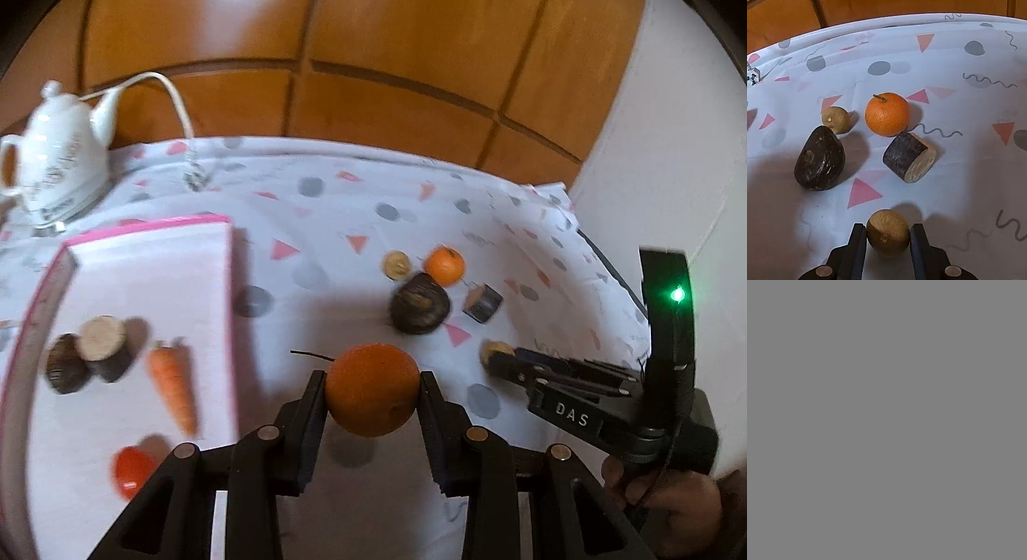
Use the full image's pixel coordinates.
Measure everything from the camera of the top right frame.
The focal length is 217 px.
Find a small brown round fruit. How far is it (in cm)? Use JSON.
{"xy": [888, 233], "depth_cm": 11.7}
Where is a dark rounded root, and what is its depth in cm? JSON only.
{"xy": [820, 160], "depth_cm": 14.9}
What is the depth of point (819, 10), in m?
0.337
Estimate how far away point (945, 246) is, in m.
0.127
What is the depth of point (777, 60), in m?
0.379
